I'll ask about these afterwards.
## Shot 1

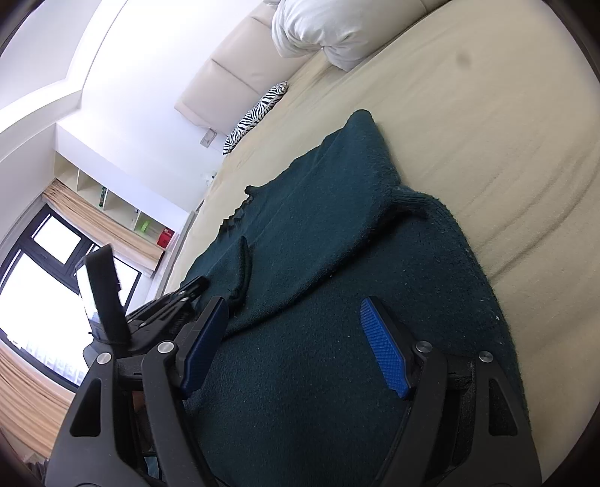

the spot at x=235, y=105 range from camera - 1.4 m.
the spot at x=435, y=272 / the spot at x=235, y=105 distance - 1.7 m.
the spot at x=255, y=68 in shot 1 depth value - 1.2 m.
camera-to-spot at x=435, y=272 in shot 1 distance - 0.1 m.
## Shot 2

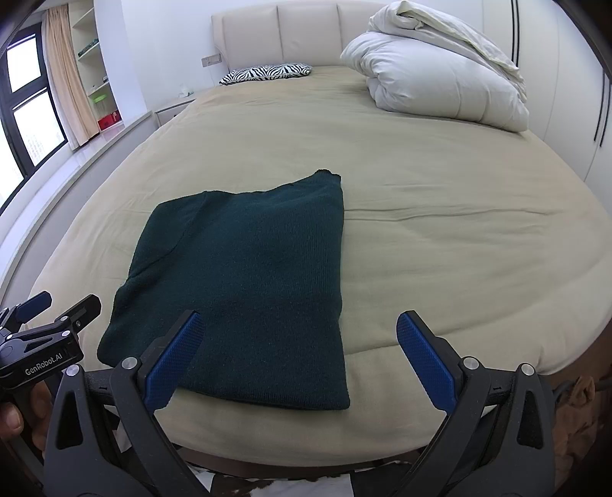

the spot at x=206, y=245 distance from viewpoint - 0.3 m.
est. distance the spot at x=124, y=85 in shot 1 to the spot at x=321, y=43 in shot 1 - 1.9 m.
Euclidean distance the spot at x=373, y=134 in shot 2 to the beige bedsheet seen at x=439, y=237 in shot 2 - 0.3 m.
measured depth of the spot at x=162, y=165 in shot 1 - 1.7 m.
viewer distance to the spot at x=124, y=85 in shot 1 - 1.2 m.
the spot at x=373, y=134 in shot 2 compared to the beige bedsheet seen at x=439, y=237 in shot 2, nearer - The beige bedsheet seen at x=439, y=237 in shot 2.
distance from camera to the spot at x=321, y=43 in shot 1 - 0.3 m.
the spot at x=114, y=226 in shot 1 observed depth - 1.7 m.
